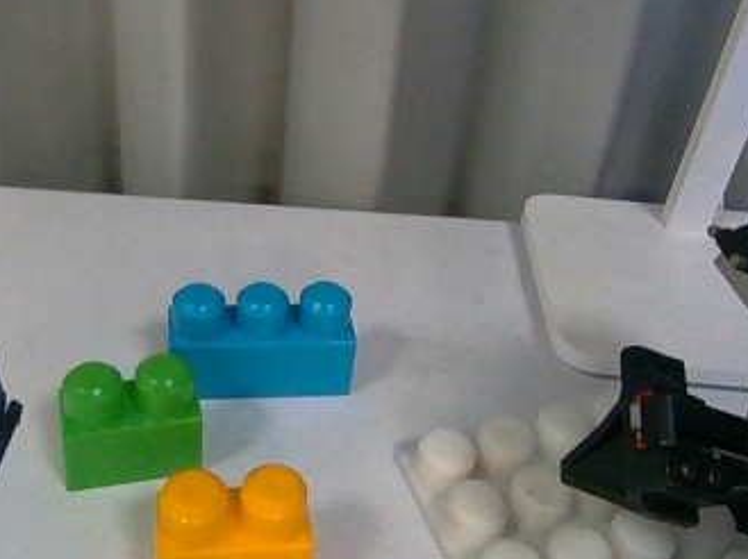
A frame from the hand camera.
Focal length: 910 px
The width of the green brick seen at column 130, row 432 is six centimetres.
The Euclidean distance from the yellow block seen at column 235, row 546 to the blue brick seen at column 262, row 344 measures twelve centimetres.
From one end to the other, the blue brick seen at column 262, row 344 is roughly ten centimetres.
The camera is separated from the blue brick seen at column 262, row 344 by forty-seven centimetres.
